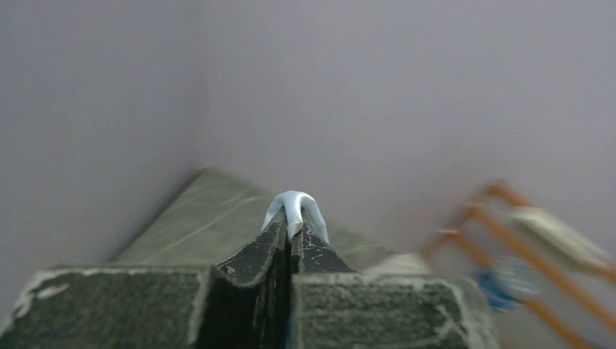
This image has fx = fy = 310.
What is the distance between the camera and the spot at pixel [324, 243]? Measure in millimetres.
Depth: 99 millimetres.
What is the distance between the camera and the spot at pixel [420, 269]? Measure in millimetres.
Depth: 568 millimetres.
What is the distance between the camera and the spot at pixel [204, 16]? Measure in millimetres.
Depth: 545 millimetres.
